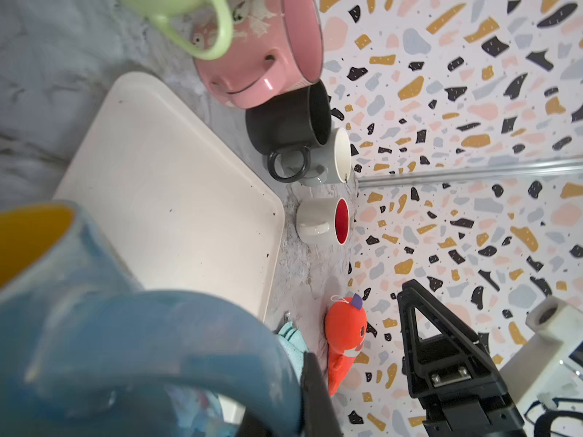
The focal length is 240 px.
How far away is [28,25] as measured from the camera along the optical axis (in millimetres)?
165

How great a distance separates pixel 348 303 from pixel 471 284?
394mm

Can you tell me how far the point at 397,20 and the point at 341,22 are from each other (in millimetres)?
98

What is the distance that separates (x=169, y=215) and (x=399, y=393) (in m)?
0.76

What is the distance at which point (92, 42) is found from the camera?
19.4 cm

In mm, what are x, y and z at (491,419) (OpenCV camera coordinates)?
(145, 136, 170)

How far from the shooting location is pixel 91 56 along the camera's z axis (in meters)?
0.19

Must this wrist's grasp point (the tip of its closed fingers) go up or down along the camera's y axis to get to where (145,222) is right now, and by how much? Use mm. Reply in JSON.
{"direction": "up", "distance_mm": 51}

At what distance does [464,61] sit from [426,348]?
20.51 inches

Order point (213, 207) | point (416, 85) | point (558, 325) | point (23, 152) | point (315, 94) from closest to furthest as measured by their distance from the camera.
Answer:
point (23, 152)
point (558, 325)
point (213, 207)
point (315, 94)
point (416, 85)

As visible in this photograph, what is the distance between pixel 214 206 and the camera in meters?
0.29

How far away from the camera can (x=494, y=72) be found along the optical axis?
0.49 meters

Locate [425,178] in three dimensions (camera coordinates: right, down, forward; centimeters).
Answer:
(43.9, -12.0, 80.9)

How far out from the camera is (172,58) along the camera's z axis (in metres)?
0.25

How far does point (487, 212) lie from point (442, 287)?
0.24 m

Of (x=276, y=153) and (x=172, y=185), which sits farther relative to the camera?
(x=276, y=153)

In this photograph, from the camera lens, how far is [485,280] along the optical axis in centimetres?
67.3

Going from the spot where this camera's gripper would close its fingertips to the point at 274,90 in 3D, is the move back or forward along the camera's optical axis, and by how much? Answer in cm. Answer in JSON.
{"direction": "forward", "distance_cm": 12.8}

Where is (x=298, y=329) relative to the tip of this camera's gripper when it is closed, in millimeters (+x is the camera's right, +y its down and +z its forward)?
(13, 141, 363)

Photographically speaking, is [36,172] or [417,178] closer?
[36,172]

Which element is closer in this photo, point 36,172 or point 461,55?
point 36,172

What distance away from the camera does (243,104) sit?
0.23 meters

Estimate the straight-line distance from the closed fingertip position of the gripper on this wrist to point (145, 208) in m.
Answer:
0.20

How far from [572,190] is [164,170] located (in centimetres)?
96.0

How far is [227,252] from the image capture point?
31.1 cm

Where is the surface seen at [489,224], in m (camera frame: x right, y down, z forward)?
(0.574, 0.019, 0.709)

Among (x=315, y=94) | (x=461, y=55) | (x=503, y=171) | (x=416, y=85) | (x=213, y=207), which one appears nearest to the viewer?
(x=213, y=207)
